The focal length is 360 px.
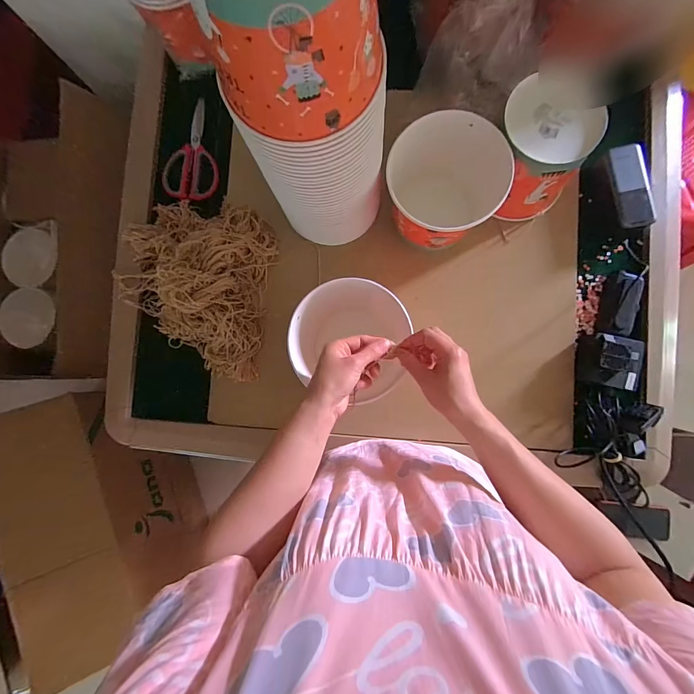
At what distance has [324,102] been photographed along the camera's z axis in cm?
30.3

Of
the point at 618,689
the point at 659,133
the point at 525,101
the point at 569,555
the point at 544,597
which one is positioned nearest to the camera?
the point at 618,689

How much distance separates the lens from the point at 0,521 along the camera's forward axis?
87.9cm

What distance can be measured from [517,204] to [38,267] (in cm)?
122.2

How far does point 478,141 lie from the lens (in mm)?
510

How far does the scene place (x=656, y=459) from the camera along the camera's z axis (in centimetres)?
55.9

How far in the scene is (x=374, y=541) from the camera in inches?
11.61

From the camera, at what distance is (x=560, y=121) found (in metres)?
0.48

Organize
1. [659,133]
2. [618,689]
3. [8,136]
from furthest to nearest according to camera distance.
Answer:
[8,136], [659,133], [618,689]

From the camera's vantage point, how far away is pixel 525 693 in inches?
7.53

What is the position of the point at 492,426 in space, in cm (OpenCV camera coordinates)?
(15.7, 8.5, 38.5)

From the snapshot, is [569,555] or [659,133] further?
[659,133]

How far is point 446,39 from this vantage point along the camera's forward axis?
0.49 m

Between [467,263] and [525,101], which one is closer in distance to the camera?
[525,101]

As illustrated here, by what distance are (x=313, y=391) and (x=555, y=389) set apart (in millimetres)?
414

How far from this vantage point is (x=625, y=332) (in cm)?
55.3

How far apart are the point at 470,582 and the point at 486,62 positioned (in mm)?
686

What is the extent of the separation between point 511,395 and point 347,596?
1.478 feet

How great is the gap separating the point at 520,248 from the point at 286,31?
48.5 cm

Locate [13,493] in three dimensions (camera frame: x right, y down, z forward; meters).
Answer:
(-0.839, 0.368, 0.900)

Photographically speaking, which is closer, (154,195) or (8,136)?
(154,195)

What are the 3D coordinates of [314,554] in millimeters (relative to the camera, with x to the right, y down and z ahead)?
(-25, 162, 279)

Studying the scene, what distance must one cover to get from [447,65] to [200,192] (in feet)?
1.44
